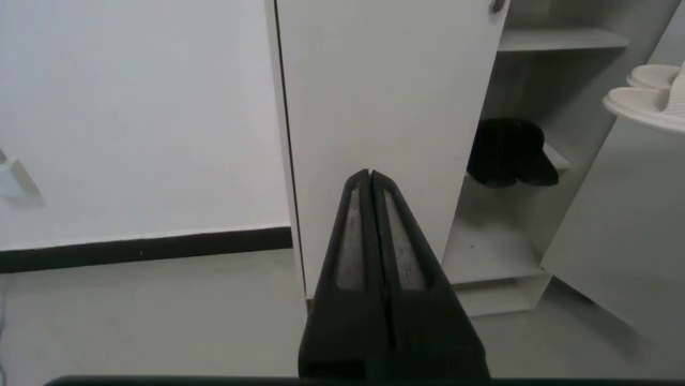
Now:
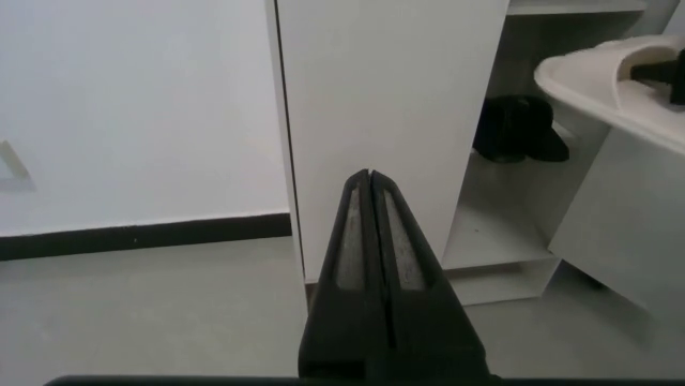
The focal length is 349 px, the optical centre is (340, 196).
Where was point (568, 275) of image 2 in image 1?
[560, 290]
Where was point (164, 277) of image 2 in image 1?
[169, 289]
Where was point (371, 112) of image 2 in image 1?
[371, 144]
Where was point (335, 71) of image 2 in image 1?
[337, 109]
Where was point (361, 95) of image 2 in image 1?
[361, 130]
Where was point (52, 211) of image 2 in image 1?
[61, 226]
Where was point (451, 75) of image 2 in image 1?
[445, 111]
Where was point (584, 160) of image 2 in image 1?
[574, 182]
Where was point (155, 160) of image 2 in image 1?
[161, 177]
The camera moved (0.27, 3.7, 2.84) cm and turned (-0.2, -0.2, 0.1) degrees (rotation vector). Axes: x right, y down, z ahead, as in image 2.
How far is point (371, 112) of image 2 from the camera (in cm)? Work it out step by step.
In image 1: (371, 144)
Lens distortion: small
Without the rotation = (371, 144) rotated by (0.2, 0.2, -0.1) degrees = (372, 143)
Shift in y = 143 - 112 = 31 px
Pixels from centre = 143 - 196 = -53 px
Depth = (focal length * move down - pixels from centre * move ahead) / shift = (349 * 3.7 - (-53) * 2.84) / 31 = (1291.3 - (-150.52)) / 31 = 1441.82 / 31 = 46.5 cm
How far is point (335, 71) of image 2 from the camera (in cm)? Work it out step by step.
In image 1: (337, 109)
Lens distortion: small
Without the rotation = (337, 109) rotated by (0.2, 0.2, -0.1) degrees = (338, 108)
Shift in y = 108 - 71 = 37 px
Pixels from centre = 108 - 196 = -88 px
Depth = (focal length * move down - pixels from centre * move ahead) / shift = (349 * 3.7 - (-88) * 2.84) / 37 = (1291.3 - (-249.92)) / 37 = 1541.22 / 37 = 41.7 cm
